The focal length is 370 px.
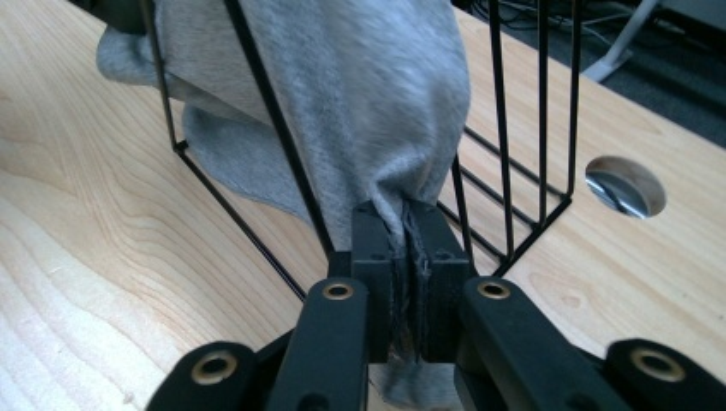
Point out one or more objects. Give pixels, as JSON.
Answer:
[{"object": "gathered cloth", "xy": [343, 95]}]

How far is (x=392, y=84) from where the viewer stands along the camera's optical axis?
0.09 metres

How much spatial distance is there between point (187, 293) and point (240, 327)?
3.4 centimetres

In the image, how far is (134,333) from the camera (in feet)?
0.57

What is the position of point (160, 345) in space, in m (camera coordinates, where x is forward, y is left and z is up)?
(0.171, 0.094, -0.065)

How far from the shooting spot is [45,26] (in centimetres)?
30.1

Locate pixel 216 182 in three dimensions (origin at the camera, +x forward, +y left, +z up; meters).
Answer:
(0.224, 0.088, 0.014)

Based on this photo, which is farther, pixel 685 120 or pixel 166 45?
pixel 685 120

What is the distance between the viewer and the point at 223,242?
0.20m

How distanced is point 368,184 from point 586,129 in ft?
0.76

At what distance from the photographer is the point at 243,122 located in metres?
0.23

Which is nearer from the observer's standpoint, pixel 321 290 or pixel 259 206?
pixel 321 290

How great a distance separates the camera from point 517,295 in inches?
2.66

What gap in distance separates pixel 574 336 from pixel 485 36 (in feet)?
0.84

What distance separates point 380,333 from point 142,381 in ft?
0.46

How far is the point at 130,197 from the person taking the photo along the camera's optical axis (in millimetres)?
215

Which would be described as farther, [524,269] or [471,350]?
[524,269]

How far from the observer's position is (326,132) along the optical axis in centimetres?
10.0
